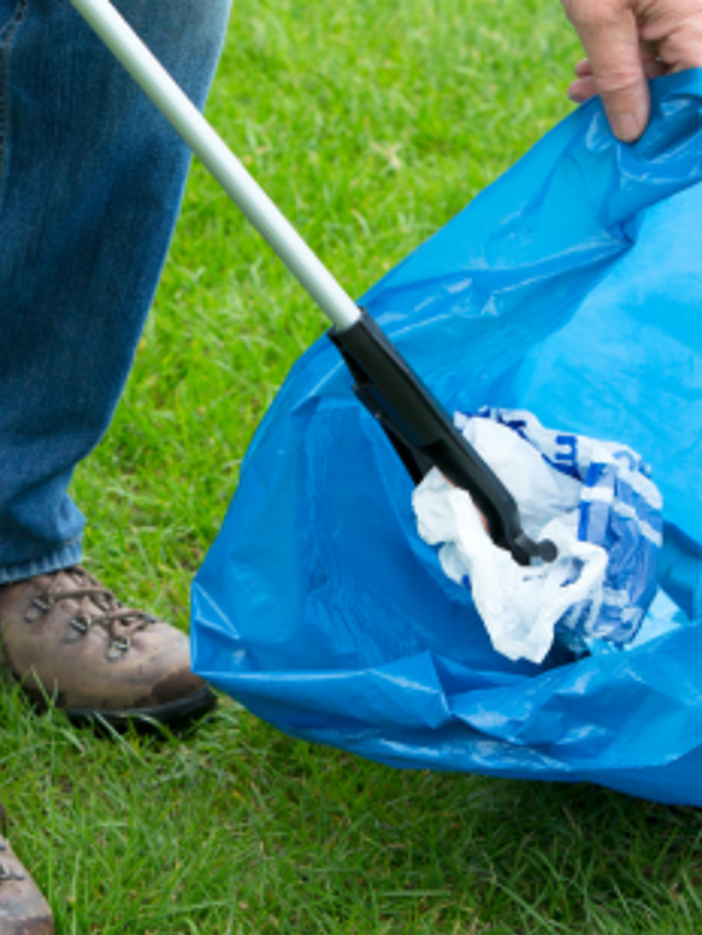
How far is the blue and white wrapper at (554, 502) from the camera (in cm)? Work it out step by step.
Endpoints: (534, 414), (534, 663)
Actual size: about 16.3 cm
Apparent size = 663 - 414 = 249 px
Focal length: about 5020 px
Depth = focal length * actual size / apparent size = 5020 * 16.3 / 249 = 328.6 cm
